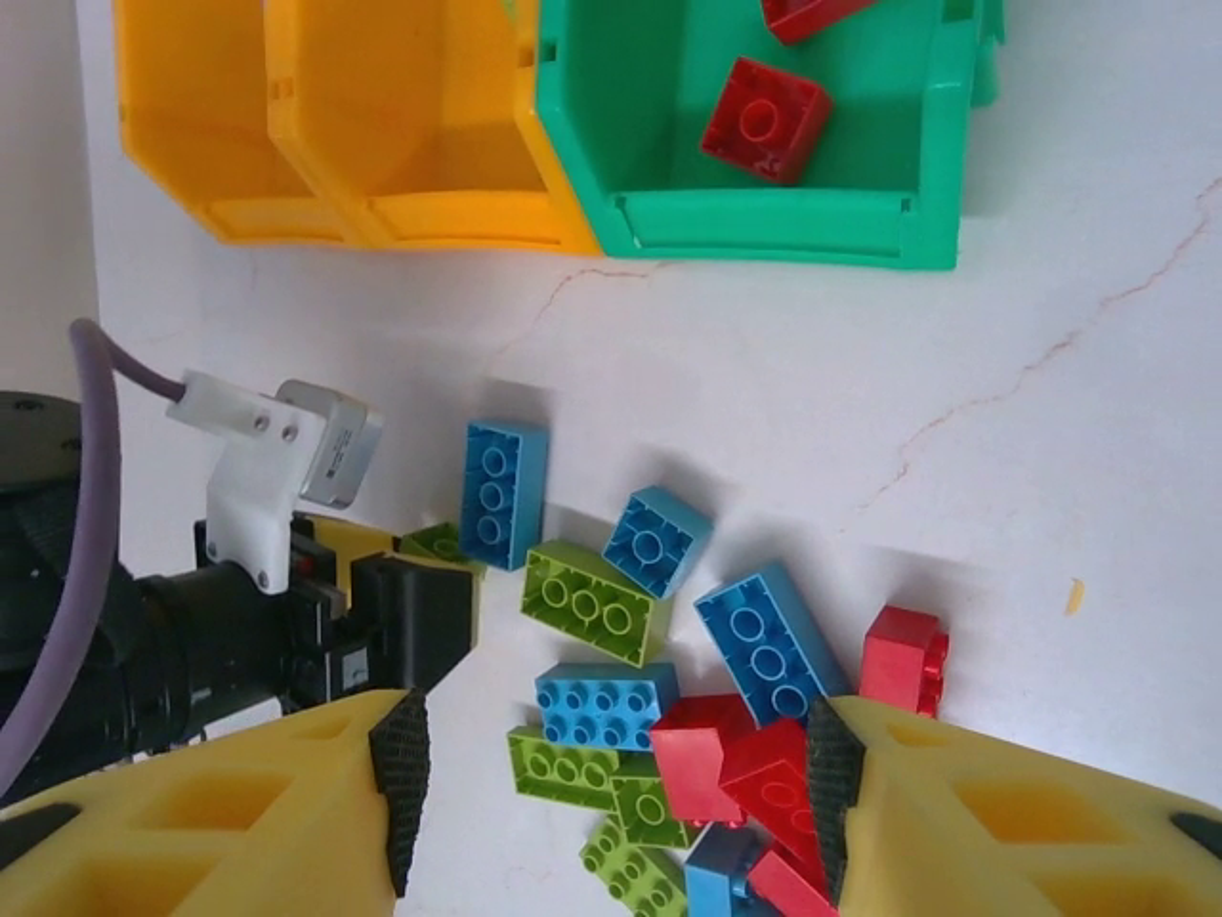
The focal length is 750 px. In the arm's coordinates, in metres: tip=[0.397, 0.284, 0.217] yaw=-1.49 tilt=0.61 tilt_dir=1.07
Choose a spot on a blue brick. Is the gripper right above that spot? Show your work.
Blue brick: pixel (783, 663)
Going straight down, the gripper lands at: (903, 483)
Error right in the picture ≈ -0.035 m
Error up in the picture ≈ -0.068 m
Picture right, in the arm's axes = (cos(yaw), sin(yaw)) = (cos(-1.49), sin(-1.49)) = (0.081, -0.997)
Picture up, in the arm's axes = (-sin(yaw), cos(yaw)) = (0.997, 0.081)
Move = error right * picture right + error up * picture up = -0.035 * (0.081, -0.997) + (-0.068) * (0.997, 0.081) = (-0.071, 0.029) m
Goal = tip + move = (0.397, 0.284) + (-0.071, 0.029) = (0.326, 0.313) m
Distance to move = sqrt((-0.071)^2 + 0.029^2) = 0.077 m
Lined up (within 0.02 m)? 0.077 >= 0.02, so no
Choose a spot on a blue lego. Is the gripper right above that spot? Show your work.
Blue lego: pixel (655, 545)
Going straight down, the gripper lands at: (903, 483)
Error right in the picture ≈ -0.090 m
Error up in the picture ≈ -0.032 m
Picture right, in the arm's axes = (cos(yaw), sin(yaw)) = (cos(-1.49), sin(-1.49)) = (0.081, -0.997)
Picture up, in the arm's axes = (-sin(yaw), cos(yaw)) = (0.997, 0.081)
Move = error right * picture right + error up * picture up = -0.090 * (0.081, -0.997) + (-0.032) * (0.997, 0.081) = (-0.039, 0.087) m
Goal = tip + move = (0.397, 0.284) + (-0.039, 0.087) = (0.358, 0.371) m
Distance to move = sqrt((-0.039)^2 + 0.087^2) = 0.095 m
Lined up (within 0.02 m)? 0.095 >= 0.02, so no
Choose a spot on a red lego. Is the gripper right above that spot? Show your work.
Red lego: pixel (770, 115)
Going straight down, the gripper lands at: (903, 483)
Error right in the picture ≈ -0.043 m
Error up in the picture ≈ 0.123 m
Picture right, in the arm's axes = (cos(yaw), sin(yaw)) = (cos(-1.49), sin(-1.49)) = (0.081, -0.997)
Picture up, in the arm's axes = (-sin(yaw), cos(yaw)) = (0.997, 0.081)
Move = error right * picture right + error up * picture up = -0.043 * (0.081, -0.997) + 0.123 * (0.997, 0.081) = (0.119, 0.053) m
Goal = tip + move = (0.397, 0.284) + (0.119, 0.053) = (0.516, 0.337) m
Distance to move = sqrt(0.119^2 + 0.053^2) = 0.130 m
Lined up (within 0.02 m)? 0.130 >= 0.02, so no
